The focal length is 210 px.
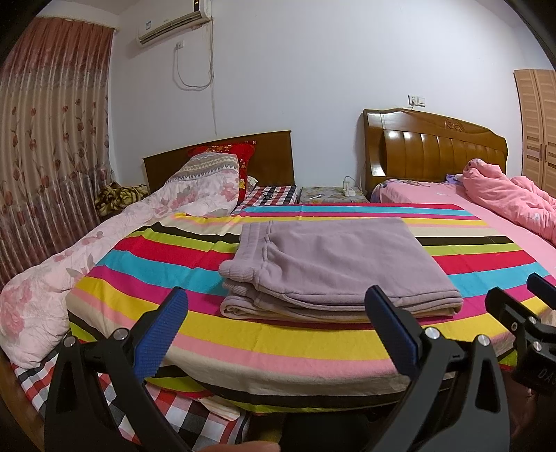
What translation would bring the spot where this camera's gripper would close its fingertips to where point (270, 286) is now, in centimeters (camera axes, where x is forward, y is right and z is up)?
(10.8, -0.8, -3.0)

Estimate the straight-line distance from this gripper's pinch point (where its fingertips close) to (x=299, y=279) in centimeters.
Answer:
13.9

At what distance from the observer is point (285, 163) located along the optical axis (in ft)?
5.712

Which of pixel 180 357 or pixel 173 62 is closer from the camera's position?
pixel 180 357

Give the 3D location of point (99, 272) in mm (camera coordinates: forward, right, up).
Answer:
(377, -429, -104)

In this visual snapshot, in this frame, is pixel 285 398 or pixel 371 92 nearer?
pixel 285 398

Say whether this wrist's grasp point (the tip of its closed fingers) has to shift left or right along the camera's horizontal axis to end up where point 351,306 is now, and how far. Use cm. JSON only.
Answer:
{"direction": "right", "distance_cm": 8.1}

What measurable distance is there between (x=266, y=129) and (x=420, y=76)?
154.8 cm

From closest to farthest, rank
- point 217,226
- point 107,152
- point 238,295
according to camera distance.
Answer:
1. point 238,295
2. point 217,226
3. point 107,152

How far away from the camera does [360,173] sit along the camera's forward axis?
1.709m

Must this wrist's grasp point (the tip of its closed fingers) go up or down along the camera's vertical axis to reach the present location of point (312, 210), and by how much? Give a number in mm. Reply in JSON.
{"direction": "up", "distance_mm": 94}

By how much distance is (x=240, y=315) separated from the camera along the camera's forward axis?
264 millimetres

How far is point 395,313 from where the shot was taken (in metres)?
0.077

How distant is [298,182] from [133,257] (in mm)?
1558

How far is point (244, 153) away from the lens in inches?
62.99

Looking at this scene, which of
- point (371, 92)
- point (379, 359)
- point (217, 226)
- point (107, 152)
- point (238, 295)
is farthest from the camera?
point (107, 152)

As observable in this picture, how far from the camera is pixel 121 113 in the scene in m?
1.697

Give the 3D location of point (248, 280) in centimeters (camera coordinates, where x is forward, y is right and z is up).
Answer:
(25.0, -3.4, -6.0)

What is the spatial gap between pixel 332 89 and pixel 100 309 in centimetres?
192.2

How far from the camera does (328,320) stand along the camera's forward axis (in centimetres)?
22.7

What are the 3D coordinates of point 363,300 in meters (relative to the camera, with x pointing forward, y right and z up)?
(0.215, 0.094, -0.078)

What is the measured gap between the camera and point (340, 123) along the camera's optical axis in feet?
5.138

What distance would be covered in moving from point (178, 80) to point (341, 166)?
175.7 centimetres

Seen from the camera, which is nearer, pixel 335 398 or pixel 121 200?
pixel 335 398

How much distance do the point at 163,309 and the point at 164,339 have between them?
0.014 meters

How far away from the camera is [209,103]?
1.621 metres

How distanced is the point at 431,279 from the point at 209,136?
6.391ft
